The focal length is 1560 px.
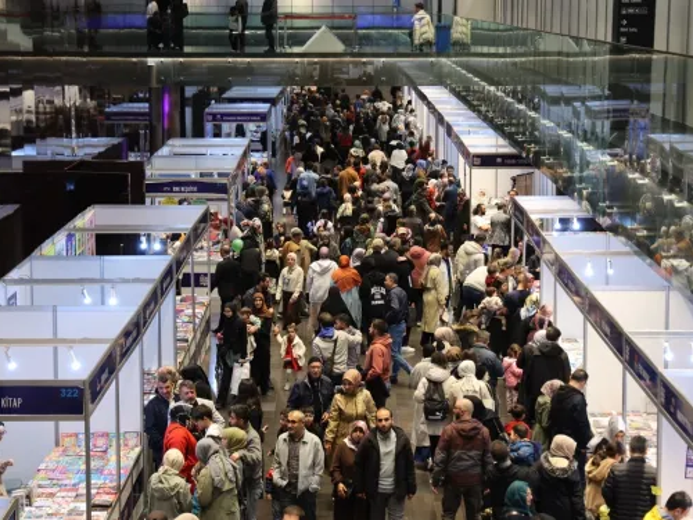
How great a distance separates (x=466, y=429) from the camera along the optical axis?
11.5 metres

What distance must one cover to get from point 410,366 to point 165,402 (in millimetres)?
6026

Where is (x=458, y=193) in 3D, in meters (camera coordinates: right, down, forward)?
(1.82, -1.08, 25.38)

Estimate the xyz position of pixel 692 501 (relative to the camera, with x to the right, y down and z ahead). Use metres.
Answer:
(2.25, 1.57, 10.15)

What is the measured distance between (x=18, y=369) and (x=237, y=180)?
43.7ft

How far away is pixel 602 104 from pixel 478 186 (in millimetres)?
9740

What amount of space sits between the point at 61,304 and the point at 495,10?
1458 inches

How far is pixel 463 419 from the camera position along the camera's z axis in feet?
37.9

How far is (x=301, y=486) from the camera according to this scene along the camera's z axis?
453 inches

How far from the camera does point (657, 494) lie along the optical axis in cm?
1059

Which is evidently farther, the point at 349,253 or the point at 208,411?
the point at 349,253

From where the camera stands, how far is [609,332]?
11.9 m

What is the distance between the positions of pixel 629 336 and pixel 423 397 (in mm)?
2530

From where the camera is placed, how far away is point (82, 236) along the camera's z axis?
1729 cm

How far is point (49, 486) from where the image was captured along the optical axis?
11.5m

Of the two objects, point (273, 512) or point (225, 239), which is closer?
point (273, 512)

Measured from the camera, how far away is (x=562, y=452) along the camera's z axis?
10838 millimetres

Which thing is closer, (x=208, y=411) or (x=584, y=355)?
(x=208, y=411)

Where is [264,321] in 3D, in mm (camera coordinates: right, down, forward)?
(-876, 648, 16566)

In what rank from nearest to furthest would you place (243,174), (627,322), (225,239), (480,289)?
1. (627,322)
2. (480,289)
3. (225,239)
4. (243,174)

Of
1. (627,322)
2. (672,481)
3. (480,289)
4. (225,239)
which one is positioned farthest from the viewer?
(225,239)

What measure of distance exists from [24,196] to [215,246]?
282 cm

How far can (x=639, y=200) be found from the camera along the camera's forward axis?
14.1 meters
